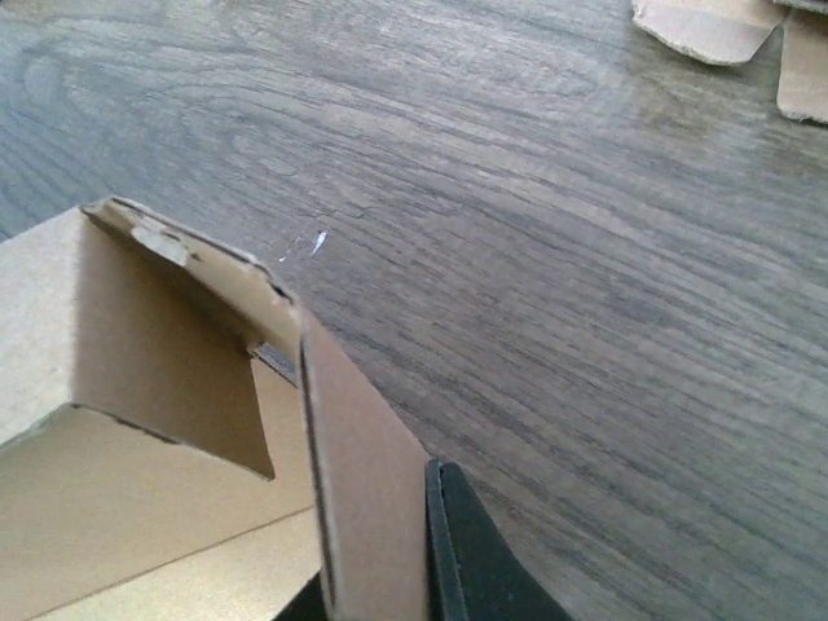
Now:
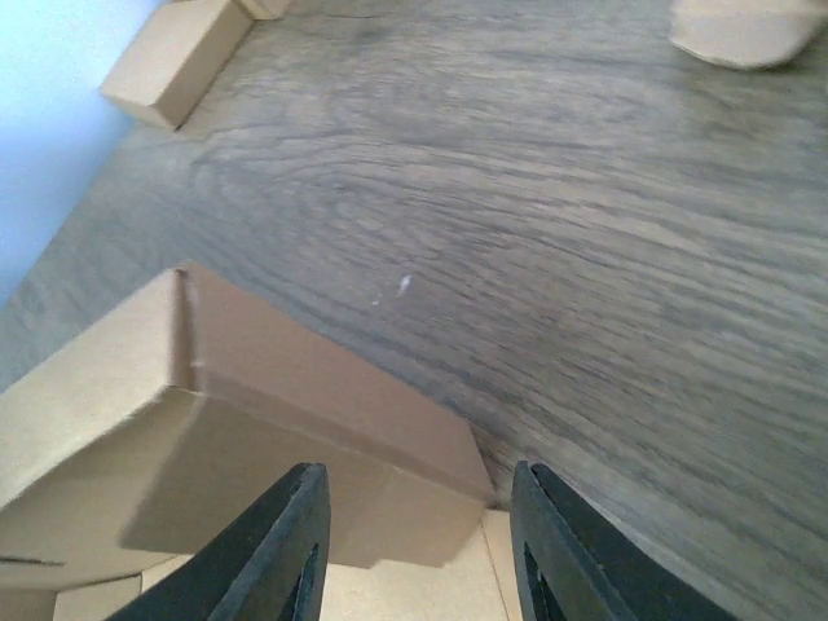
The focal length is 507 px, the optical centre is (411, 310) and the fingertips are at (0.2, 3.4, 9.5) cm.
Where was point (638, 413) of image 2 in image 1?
[582, 405]
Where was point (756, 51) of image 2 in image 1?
[717, 48]
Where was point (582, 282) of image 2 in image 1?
[527, 262]
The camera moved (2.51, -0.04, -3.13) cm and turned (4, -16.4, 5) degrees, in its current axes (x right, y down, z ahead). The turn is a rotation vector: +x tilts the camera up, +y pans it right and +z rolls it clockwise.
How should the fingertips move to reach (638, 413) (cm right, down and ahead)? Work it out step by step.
Same point in image 1: (582, 405)
Lens distortion: small
Without the rotation = (582, 405) rotated by (-4, 16.4, -5) degrees = (783, 436)
Parallax in x = 783 - 638 = 145 px
Pixels from centre = 783 - 411 = 372 px
Depth = (focal length * move right - pixels from centre * move ahead) / parallax = (507 * 2.51 - 372 * (-3.13)) / 145 = (1272.57 - (-1164.36)) / 145 = 2436.93 / 145 = 16.8 cm
Right of the camera = (x - centre x) * depth / focal length = (638 - 411) * 16.8 / 507 = 7.5 cm
Down from the camera = (y - centre y) * depth / focal length = (413 - 310) * 16.8 / 507 = 3.4 cm
From the fingertips = (right, down, depth) - fingertips = (7.5, 3.4, 16.8) - (0.2, 3.4, 9.5) = (7.3, 0.0, 7.3) cm
Between the fingers? no
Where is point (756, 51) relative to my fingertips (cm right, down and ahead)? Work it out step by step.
Same point in image 1: (717, 48)
Lens distortion: small
Without the rotation = (717, 48) rotated by (-4, 16.4, -5) degrees = (913, -4)
Parallax in x = 913 - 756 = 157 px
Pixels from centre = 913 - 411 = 502 px
Depth = (focal length * move right - pixels from centre * move ahead) / parallax = (507 * 2.51 - 502 * (-3.13)) / 157 = (1272.57 - (-1571.26)) / 157 = 2843.83 / 157 = 18.1 cm
Right of the camera ≈ 12.5 cm
Down from the camera ≈ -9.4 cm
From the fingertips = (right, down, depth) - fingertips = (12.5, -9.4, 18.1) - (0.2, 3.4, 9.5) = (12.3, -12.8, 8.6) cm
Between the fingers? no
